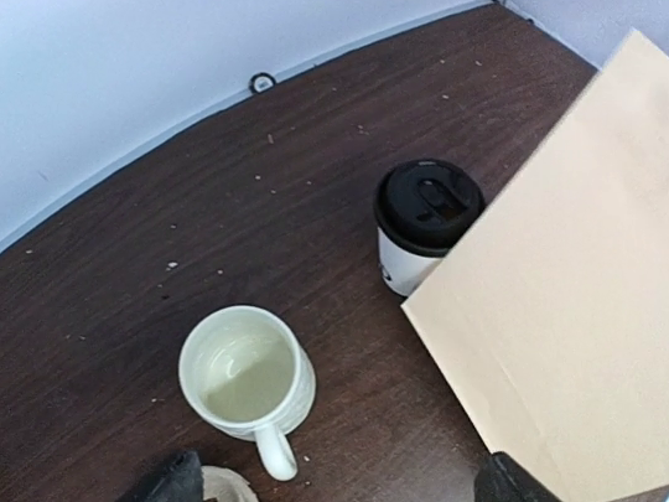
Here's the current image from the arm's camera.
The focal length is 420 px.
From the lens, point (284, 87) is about 0.55 meters away.
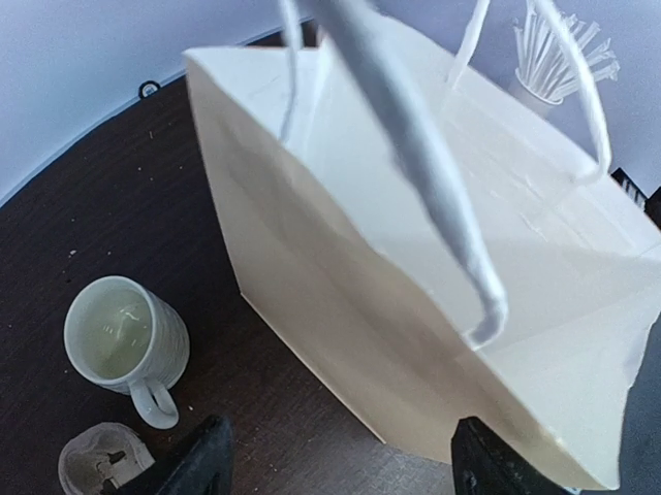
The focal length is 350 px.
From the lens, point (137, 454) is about 0.23 meters away.
